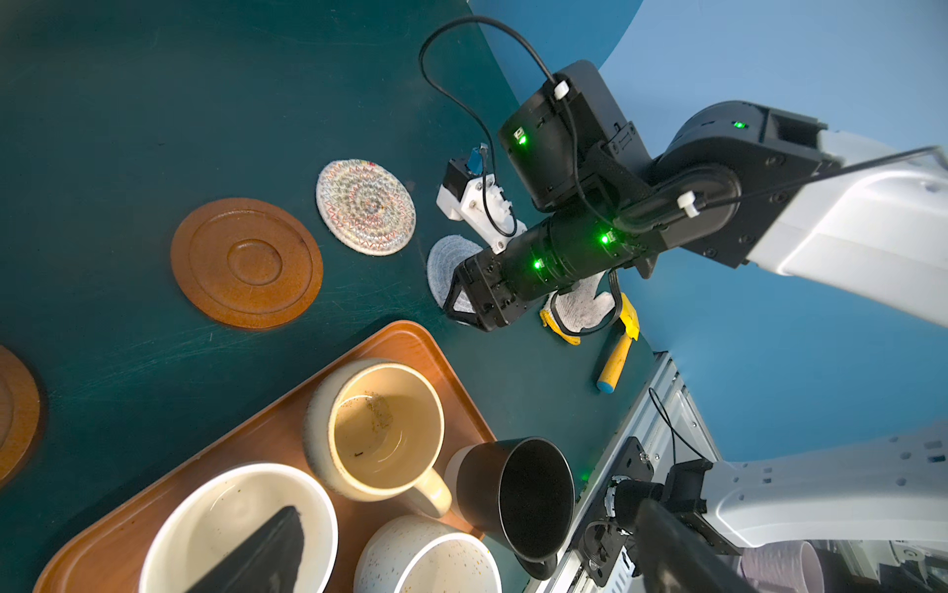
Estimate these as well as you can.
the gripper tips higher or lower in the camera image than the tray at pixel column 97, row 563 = Higher.
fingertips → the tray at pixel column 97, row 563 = 10.5 inches.
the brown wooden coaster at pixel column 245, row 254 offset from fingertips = Left by 7.3 inches, then up by 0.4 inches, then forward by 8.5 inches.
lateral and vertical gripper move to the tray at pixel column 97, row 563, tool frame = Left by 8.9 inches, then down by 4.9 inches.
